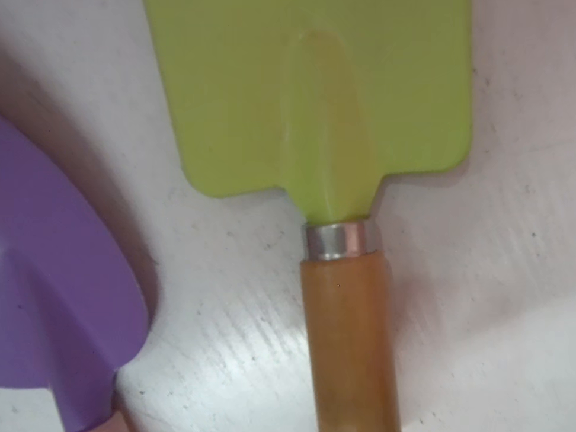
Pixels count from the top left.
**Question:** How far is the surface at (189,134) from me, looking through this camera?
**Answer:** 10 centimeters

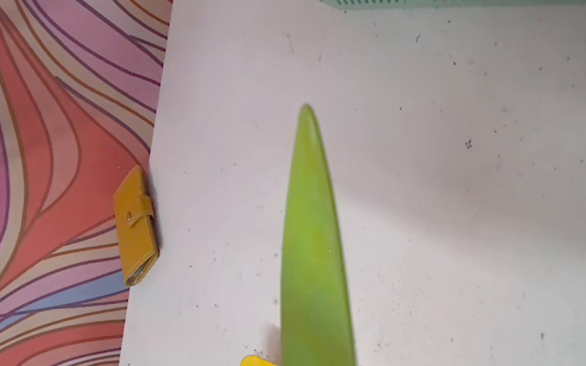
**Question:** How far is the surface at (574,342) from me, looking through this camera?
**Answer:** 19 centimeters

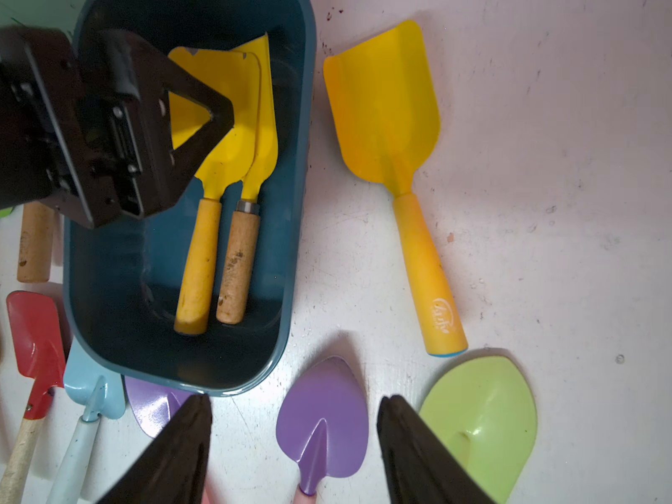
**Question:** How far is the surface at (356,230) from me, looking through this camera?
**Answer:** 22 centimeters

